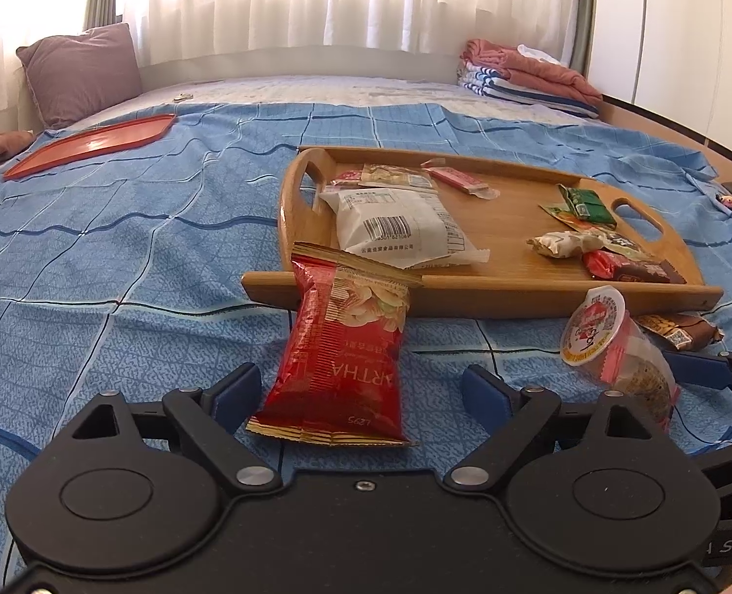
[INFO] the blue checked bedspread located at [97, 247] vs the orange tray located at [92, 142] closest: blue checked bedspread
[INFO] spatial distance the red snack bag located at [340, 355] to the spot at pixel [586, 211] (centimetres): 29.2
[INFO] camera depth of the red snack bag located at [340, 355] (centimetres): 13.4
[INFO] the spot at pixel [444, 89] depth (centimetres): 123.6
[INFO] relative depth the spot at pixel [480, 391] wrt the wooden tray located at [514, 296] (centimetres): -6.7
